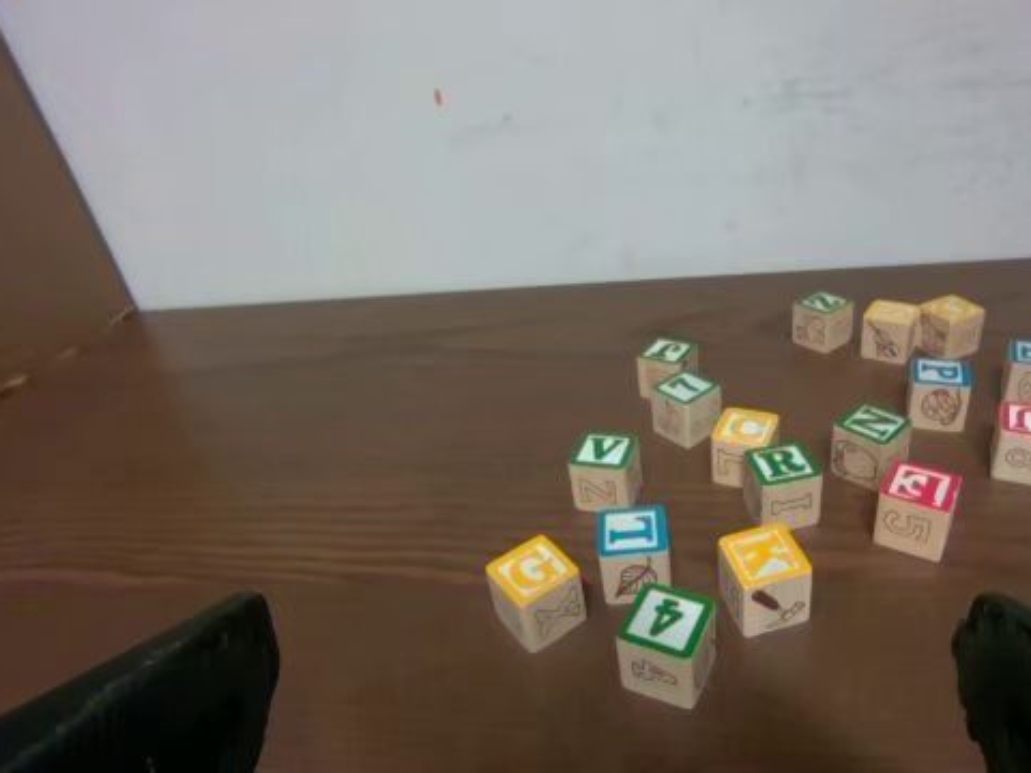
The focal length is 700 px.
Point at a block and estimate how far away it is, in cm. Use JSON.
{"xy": [531, 576], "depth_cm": 28.8}
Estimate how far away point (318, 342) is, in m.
0.575
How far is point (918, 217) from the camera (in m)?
0.573
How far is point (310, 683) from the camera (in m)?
0.289
